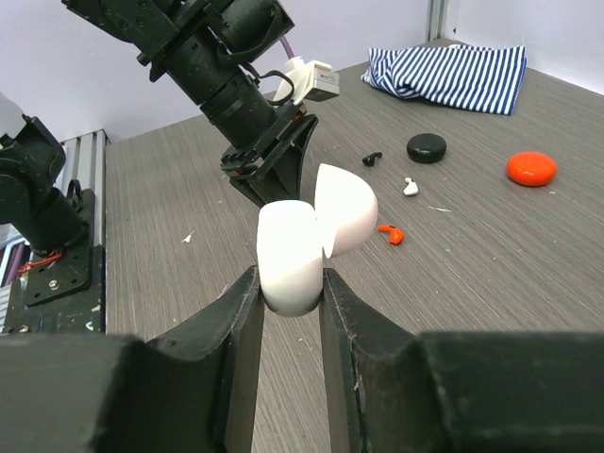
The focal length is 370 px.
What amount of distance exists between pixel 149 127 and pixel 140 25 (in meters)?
0.470

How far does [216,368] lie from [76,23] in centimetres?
70.7

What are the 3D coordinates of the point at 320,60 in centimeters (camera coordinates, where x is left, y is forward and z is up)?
(-4.9, 76.3, 35.1)

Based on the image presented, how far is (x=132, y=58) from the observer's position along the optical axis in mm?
638

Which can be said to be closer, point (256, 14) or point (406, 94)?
point (256, 14)

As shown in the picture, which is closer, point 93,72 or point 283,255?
point 283,255

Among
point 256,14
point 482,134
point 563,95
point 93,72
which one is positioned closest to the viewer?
point 256,14

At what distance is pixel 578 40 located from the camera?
55.2 cm

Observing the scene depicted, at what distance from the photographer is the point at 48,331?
372 mm

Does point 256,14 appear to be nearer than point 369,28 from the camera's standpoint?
Yes

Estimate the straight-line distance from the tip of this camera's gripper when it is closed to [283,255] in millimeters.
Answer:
38

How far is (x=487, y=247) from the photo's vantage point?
1.191ft

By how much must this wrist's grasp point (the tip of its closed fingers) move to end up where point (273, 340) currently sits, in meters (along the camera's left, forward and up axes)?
(0.019, 0.179, -0.079)

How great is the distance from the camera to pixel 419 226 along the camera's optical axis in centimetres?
39.8

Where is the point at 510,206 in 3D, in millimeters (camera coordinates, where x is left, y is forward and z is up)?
(-231, 398, 27)

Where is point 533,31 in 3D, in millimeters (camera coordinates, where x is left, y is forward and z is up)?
(-395, 611, 332)

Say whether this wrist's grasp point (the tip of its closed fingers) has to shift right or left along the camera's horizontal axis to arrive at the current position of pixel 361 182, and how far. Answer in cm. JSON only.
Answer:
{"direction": "right", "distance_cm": 2.4}

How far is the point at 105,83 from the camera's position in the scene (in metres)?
0.648

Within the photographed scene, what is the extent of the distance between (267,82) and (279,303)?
70.3 centimetres

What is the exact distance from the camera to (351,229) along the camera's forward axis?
4.38 inches

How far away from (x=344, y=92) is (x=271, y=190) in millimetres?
347

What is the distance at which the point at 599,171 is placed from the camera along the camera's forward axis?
0.415 m

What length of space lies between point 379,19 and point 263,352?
718mm

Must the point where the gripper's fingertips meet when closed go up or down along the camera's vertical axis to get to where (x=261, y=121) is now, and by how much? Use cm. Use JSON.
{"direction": "up", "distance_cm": 12.3}

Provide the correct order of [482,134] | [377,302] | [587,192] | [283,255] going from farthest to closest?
1. [482,134]
2. [587,192]
3. [377,302]
4. [283,255]

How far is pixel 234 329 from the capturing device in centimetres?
8.5

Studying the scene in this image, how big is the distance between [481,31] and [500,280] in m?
0.596
